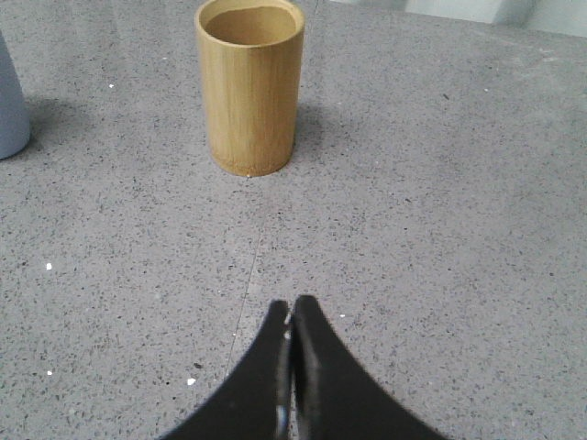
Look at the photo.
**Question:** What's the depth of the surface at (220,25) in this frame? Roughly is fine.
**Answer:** Approx. 14 inches.

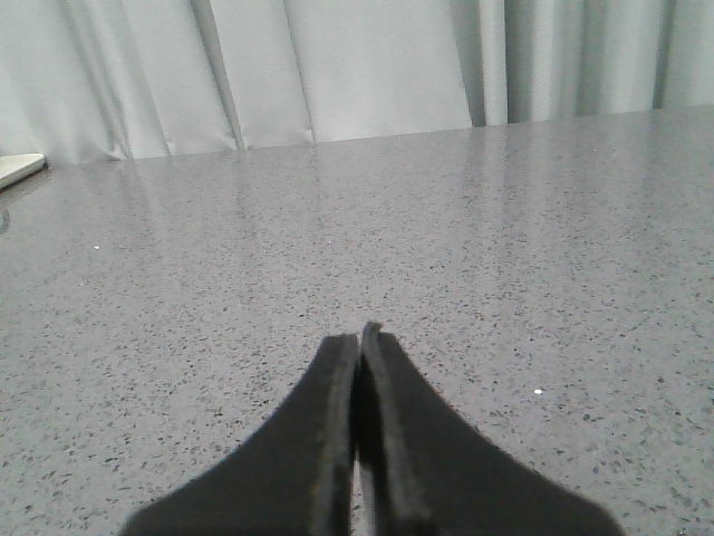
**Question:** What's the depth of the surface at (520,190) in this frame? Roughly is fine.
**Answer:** Approx. 18 inches.

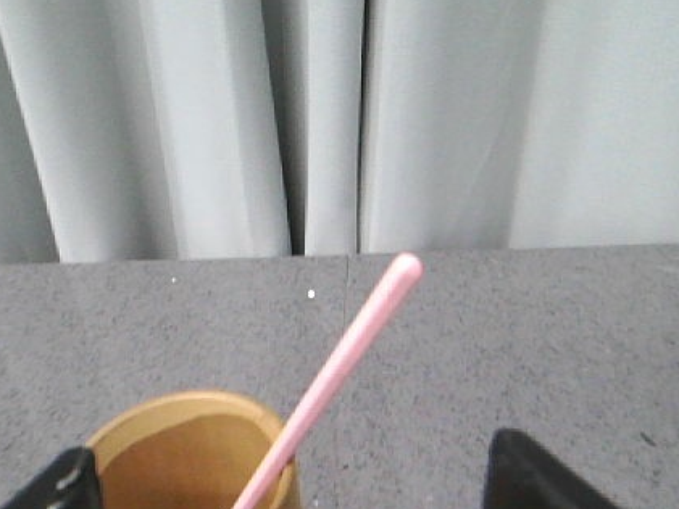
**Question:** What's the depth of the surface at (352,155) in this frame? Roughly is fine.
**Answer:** Approx. 23 inches.

